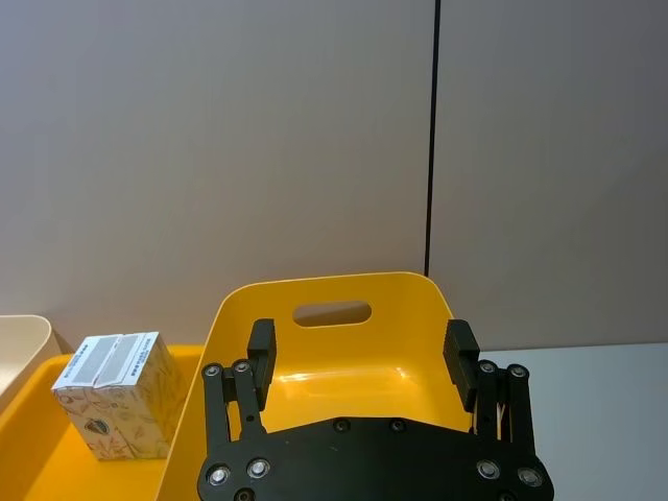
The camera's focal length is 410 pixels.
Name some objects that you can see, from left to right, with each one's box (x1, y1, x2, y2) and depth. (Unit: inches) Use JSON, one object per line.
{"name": "beige plastic bin", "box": [0, 315, 61, 412], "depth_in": 17.9}
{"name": "yellow plastic bin", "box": [0, 347, 201, 501], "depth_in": 14.6}
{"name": "patterned cardboard box", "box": [53, 332, 187, 459], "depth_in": 12.9}
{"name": "yellow plastic bin", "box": [158, 272, 471, 501], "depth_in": 17.5}

